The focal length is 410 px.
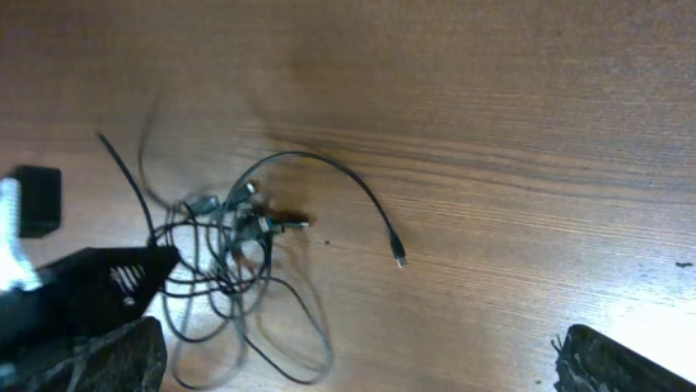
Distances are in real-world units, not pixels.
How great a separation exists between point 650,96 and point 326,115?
237 mm

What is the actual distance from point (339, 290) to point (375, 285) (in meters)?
0.038

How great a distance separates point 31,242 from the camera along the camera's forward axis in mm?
538

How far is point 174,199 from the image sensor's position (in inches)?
17.10

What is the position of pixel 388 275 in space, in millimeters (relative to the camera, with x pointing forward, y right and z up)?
(365, 36, -70)

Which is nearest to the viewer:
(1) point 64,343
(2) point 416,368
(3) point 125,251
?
(1) point 64,343

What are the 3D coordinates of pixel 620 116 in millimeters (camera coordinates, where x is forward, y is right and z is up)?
(272, 187, 55)

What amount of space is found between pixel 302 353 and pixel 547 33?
0.358 metres

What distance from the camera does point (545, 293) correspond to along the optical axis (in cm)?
31.8

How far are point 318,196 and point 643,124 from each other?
0.253 metres

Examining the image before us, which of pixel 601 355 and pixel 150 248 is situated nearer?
pixel 601 355

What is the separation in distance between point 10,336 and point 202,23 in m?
0.277

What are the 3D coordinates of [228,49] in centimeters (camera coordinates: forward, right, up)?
(37.1, -10.6, 13.1)

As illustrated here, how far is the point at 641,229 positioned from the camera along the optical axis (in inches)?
11.15

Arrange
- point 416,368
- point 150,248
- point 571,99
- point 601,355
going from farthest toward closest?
point 416,368 → point 150,248 → point 571,99 → point 601,355

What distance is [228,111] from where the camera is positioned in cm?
38.6

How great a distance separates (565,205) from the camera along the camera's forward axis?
298mm

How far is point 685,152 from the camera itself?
26.3 centimetres

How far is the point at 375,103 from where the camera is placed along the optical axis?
333 mm

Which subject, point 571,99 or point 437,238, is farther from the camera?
point 437,238

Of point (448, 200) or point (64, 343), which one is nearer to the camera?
point (64, 343)

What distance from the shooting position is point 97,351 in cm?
7.5

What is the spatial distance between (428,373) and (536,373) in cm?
9.3
